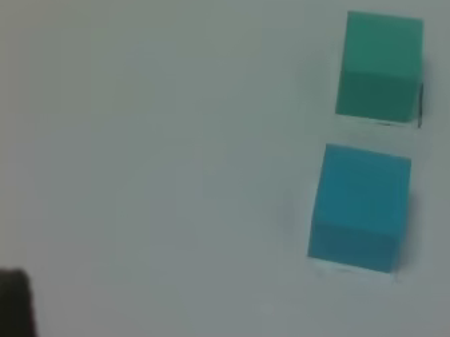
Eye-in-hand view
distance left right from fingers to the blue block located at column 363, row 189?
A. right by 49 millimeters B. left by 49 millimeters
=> A.
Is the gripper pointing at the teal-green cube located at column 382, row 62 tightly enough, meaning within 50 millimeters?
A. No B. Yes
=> A.
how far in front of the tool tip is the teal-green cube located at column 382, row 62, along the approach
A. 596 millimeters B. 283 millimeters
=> B.
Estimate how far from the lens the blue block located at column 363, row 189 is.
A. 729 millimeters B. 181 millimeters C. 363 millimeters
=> C.
